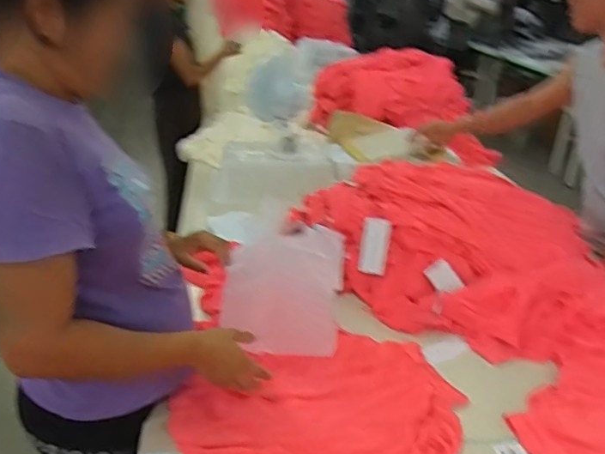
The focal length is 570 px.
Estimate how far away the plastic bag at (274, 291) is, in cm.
105.9
